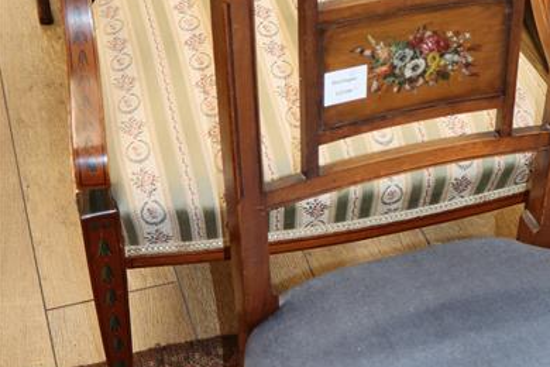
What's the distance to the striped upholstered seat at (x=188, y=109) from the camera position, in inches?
It's roughly 65.3 in from the lens.
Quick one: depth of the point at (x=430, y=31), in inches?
Roughly 54.7 in.
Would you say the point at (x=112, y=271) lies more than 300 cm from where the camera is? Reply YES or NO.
NO
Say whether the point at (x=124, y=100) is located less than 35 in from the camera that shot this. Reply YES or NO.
NO
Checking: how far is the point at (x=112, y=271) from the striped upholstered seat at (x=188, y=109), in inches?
Looks like 8.3 in.
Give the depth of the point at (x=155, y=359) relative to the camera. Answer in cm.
Around 201.3 cm.
